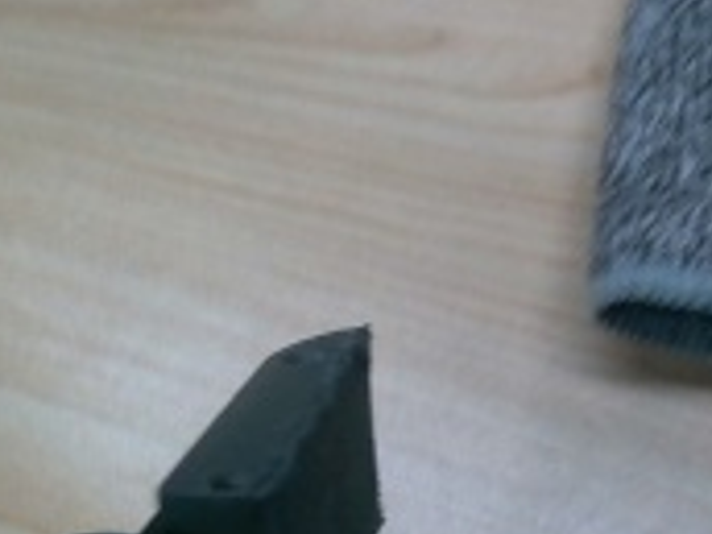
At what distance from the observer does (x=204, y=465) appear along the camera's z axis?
7.2 centimetres

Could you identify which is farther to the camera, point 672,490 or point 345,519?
point 672,490

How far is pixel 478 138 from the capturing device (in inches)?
6.56

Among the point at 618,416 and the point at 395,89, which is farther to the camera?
the point at 395,89

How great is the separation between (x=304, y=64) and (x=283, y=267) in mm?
49

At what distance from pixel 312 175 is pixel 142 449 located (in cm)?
5.6

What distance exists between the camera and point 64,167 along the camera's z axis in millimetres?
184

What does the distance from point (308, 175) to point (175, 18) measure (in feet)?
0.183

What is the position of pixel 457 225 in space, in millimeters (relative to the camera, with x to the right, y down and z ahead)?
(18, -7, 156)

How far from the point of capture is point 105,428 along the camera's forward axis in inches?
5.87

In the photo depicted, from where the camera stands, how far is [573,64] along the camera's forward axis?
17.3cm

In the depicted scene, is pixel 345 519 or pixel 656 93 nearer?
pixel 345 519

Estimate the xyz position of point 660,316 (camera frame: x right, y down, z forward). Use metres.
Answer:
(0.044, 0.007, 0.126)

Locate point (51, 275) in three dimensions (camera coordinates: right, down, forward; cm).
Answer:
(-5.1, 0.2, 17.0)

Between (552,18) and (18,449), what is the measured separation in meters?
0.123

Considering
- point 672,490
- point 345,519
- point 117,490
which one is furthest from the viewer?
point 117,490

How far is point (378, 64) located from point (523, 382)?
77mm

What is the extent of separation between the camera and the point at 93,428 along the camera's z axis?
0.150 m

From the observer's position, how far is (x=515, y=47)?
17.8 cm

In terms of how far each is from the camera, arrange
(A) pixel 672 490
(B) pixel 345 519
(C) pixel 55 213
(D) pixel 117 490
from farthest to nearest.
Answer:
(C) pixel 55 213 → (D) pixel 117 490 → (A) pixel 672 490 → (B) pixel 345 519

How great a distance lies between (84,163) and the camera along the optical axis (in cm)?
18.3

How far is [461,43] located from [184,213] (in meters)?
0.063

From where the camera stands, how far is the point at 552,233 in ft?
0.496
